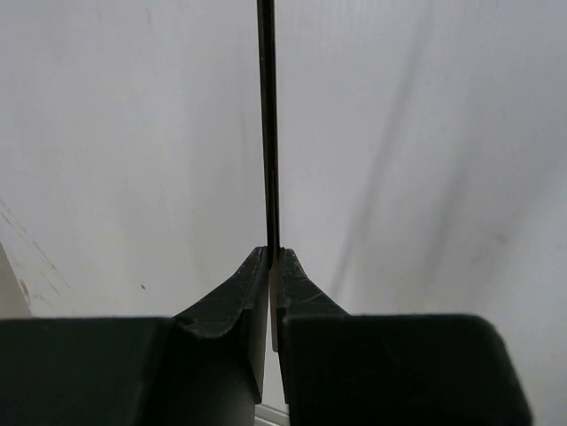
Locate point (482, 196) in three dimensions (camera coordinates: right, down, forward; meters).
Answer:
(0.126, -0.014, 0.221)

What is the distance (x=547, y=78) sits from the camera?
7.18 inches

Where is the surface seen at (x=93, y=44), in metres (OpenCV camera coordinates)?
(-0.148, -0.133, 0.264)

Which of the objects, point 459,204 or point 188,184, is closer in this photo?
point 459,204

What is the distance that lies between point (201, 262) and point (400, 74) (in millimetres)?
235

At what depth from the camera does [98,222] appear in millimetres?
357

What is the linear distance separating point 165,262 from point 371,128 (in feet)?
0.792

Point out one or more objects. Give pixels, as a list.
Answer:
- dark chopstick (267, 123)

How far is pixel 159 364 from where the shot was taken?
0.108ft

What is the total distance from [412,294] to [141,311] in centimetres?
30.5

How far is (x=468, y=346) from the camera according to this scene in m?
0.032

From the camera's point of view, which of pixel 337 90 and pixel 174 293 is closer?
pixel 337 90

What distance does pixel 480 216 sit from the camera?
0.744ft

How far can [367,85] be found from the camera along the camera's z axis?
21.3 cm

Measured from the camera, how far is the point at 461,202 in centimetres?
22.7

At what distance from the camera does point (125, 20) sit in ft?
0.808

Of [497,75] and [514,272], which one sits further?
[514,272]

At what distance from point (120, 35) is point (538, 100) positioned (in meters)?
0.278
